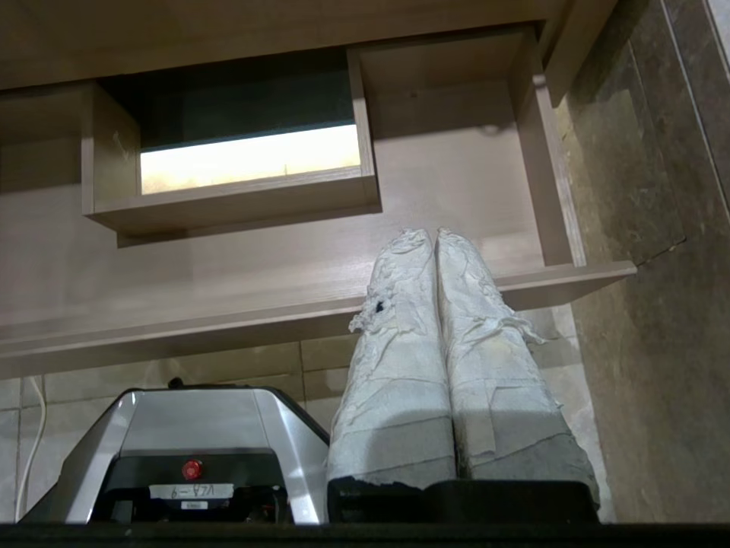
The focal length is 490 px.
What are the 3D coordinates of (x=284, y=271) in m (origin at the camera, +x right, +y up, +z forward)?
(-0.130, 0.005, 0.806)

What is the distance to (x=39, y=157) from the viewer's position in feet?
2.850

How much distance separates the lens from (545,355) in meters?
1.002

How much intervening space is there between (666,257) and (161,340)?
66.8cm

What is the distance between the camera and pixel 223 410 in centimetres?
77.7

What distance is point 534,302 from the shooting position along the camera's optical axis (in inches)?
26.28

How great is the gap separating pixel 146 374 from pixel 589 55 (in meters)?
1.029

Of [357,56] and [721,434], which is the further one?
[357,56]

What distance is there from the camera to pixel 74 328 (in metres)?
0.805

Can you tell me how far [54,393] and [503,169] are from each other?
99.8 cm

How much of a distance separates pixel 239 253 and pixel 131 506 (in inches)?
17.03

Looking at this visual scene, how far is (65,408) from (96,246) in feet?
1.370

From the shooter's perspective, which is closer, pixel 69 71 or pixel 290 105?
pixel 69 71

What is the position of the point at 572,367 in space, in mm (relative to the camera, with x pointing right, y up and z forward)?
(428, -194, 994)

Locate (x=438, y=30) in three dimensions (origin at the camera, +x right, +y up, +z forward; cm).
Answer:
(10.4, 34.5, 69.0)

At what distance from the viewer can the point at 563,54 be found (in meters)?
0.752

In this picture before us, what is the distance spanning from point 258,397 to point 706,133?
0.701 m

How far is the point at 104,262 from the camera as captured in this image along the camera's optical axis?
0.825m

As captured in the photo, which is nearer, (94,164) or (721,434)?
(721,434)

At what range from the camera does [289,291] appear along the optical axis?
79.9 centimetres

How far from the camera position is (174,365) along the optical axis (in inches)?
41.10
